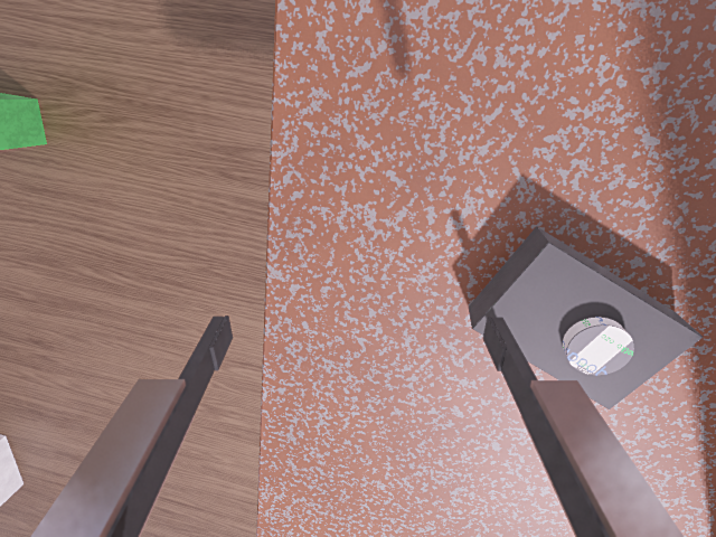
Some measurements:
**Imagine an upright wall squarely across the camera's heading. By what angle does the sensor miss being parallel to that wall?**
64°

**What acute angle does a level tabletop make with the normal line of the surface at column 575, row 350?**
90°

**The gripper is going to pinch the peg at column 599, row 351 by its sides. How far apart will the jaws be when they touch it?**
3 cm

